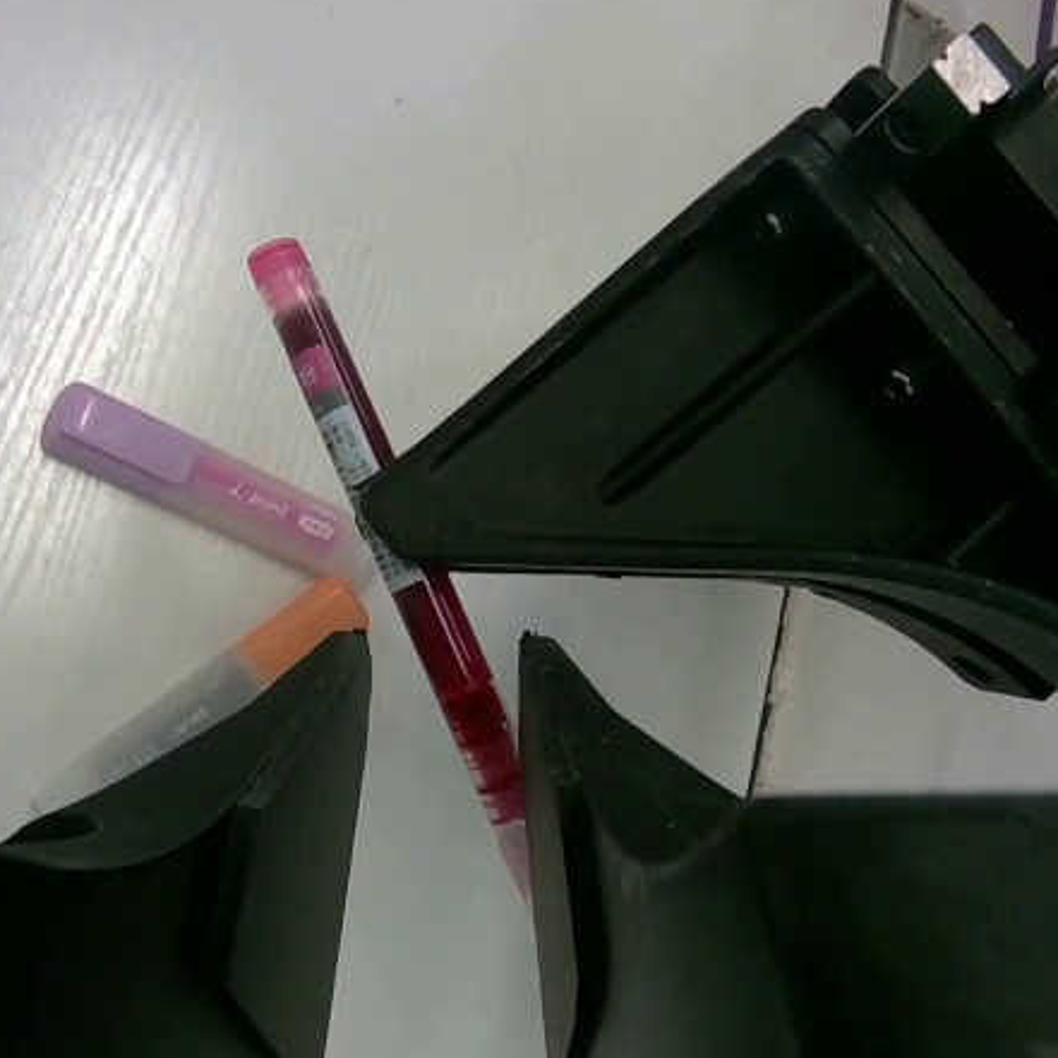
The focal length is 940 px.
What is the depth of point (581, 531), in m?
0.139
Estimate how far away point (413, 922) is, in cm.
33.9
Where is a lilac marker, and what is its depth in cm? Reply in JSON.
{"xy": [193, 469], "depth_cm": 30.4}
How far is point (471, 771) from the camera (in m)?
0.147
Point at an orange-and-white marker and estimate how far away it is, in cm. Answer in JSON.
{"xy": [217, 684], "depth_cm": 30.4}
